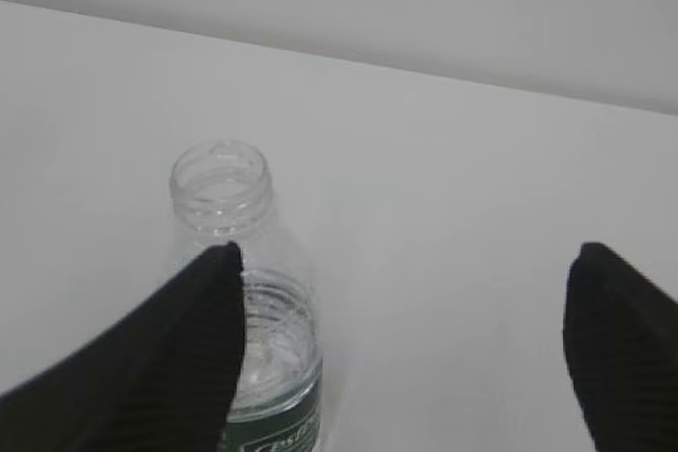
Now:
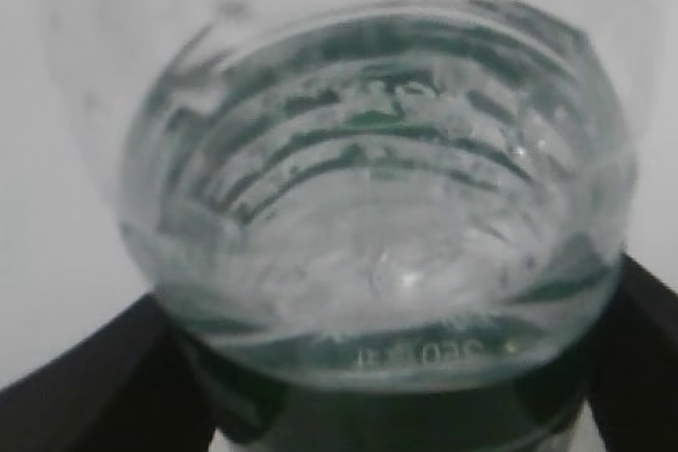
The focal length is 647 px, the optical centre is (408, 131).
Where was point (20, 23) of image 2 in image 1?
out of view
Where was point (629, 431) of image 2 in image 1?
on the gripper
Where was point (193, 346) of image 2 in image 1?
on the gripper
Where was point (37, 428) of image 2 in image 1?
on the gripper
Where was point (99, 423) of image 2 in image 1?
on the gripper
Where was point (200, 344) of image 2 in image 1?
on the gripper
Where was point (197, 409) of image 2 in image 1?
on the gripper
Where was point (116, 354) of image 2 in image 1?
on the gripper
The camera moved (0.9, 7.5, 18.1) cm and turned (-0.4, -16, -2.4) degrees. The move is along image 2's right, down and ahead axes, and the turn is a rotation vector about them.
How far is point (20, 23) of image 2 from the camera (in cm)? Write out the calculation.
Match in image 1: out of view, so can't triangulate
Estimated depth ~ 29.7 cm
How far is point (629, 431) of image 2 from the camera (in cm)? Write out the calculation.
Match in image 1: it moves with the camera, so can't triangulate
Estimated depth ~ 9.7 cm
